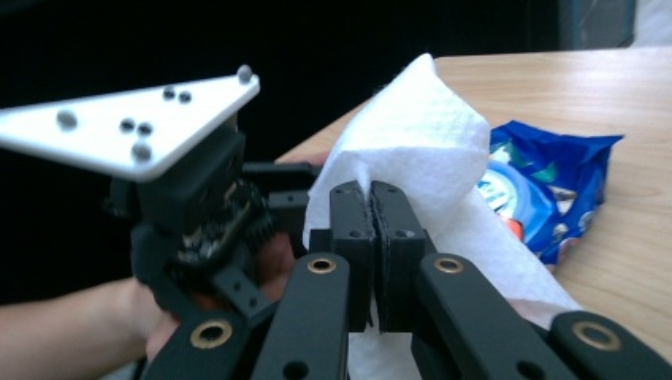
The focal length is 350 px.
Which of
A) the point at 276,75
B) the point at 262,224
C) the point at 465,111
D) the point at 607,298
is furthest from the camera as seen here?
the point at 276,75

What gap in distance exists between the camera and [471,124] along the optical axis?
0.342 ft

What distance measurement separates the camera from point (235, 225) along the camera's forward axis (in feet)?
0.48

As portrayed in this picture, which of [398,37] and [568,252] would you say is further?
[398,37]

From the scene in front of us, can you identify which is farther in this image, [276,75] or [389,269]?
[276,75]

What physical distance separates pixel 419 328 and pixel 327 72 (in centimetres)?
117.2

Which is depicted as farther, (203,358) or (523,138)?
(523,138)

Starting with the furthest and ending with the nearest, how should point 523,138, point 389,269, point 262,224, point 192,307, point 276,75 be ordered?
point 276,75, point 523,138, point 262,224, point 192,307, point 389,269

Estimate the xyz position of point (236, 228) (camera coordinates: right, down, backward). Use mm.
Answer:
(-42, 16, -147)

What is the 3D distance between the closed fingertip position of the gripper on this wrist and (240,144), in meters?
0.06

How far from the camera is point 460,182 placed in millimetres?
102

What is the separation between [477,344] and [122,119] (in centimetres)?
11.8

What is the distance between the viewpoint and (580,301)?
0.20 metres

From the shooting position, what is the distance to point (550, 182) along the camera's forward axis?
10.52 inches

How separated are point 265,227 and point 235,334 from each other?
107mm

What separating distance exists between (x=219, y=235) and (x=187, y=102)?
5.4 centimetres

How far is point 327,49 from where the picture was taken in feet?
3.75

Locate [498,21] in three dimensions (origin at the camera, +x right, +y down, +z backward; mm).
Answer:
(606, -627, -1260)

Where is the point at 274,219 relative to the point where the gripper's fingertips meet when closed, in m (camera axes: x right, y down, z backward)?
(-0.038, 0.005, -0.053)

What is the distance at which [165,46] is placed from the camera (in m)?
0.82

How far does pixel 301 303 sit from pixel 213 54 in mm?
978

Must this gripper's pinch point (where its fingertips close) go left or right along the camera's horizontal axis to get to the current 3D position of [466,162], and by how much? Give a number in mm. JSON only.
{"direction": "right", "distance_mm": 30}

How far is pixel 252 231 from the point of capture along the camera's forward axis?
0.16 metres

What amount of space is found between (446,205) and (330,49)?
115.1 cm

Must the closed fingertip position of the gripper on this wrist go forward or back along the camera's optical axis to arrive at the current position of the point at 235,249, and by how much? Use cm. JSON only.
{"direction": "forward", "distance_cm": 3.6}

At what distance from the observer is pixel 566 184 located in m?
0.26

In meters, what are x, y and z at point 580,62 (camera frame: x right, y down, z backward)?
(0.306, -0.160, -0.423)
